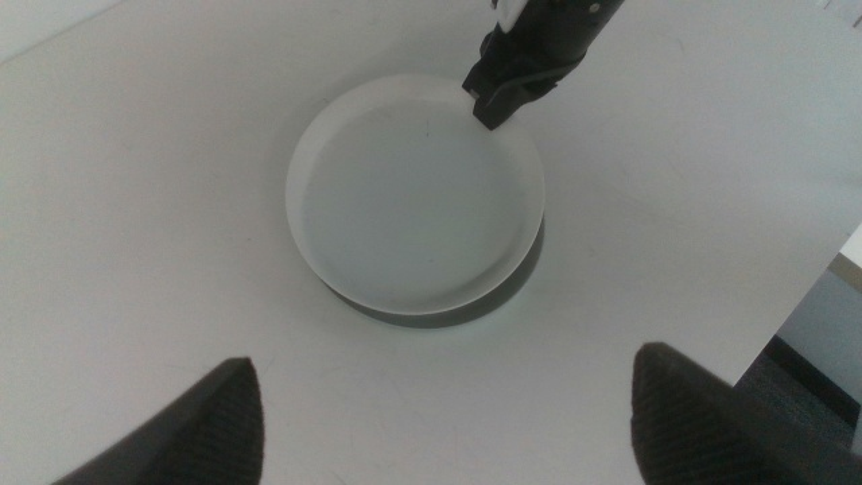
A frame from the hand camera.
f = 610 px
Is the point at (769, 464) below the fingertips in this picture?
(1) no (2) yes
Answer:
(2)
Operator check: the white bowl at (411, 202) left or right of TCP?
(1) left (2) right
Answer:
(1)
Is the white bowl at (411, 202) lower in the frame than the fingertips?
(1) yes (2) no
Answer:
(2)
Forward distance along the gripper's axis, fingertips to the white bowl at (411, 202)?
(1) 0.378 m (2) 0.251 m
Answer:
(1)
